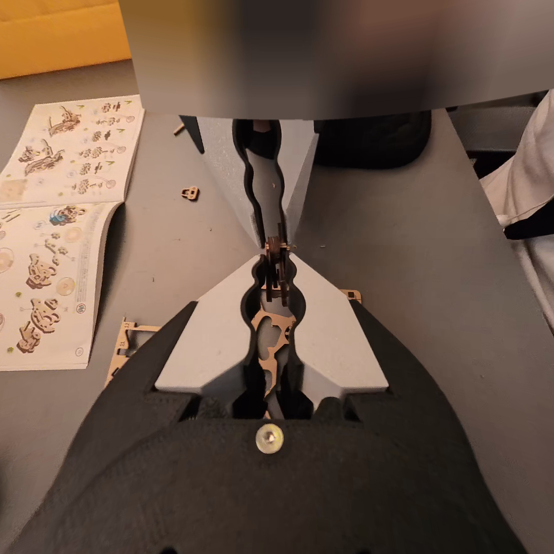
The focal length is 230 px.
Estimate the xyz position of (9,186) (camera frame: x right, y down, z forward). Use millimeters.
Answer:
(-274, -93, 238)

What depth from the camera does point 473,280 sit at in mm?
179

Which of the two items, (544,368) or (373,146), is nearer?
(544,368)

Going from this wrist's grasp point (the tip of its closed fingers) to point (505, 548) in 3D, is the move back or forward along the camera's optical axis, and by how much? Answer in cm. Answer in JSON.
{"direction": "back", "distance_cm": 11.3}

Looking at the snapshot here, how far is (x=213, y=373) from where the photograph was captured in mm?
68

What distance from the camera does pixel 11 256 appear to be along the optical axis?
0.644 ft

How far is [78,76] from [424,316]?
0.481m

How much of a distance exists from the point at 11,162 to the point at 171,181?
186 mm

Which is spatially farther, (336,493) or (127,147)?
(127,147)

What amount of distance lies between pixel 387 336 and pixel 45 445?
0.233 metres

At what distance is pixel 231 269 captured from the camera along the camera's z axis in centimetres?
19.5

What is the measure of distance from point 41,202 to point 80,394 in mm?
193

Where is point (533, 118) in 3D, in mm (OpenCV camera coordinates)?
(221, -136, 200)

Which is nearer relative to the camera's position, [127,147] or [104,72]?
[127,147]

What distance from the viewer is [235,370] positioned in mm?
69

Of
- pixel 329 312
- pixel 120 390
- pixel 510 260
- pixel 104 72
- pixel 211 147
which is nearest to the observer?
pixel 120 390

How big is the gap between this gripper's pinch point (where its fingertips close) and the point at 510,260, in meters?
0.186

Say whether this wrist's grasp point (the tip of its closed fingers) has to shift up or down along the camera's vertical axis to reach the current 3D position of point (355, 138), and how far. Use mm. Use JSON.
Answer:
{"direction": "up", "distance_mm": 110}

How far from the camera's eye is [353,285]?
7.25 inches

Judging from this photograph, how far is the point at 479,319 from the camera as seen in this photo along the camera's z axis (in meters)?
0.169

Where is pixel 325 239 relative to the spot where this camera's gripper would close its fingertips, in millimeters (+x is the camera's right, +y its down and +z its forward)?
(42, -18, 46)

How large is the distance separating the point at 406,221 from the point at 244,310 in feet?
0.578

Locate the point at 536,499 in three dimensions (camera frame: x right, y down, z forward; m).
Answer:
(0.149, 0.128, 0.134)

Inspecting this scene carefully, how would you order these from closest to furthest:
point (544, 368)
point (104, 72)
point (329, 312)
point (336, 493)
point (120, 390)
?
point (336, 493)
point (120, 390)
point (329, 312)
point (544, 368)
point (104, 72)

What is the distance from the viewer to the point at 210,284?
0.630ft

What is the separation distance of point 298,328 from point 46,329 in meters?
0.216

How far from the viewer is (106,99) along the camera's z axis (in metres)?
0.279
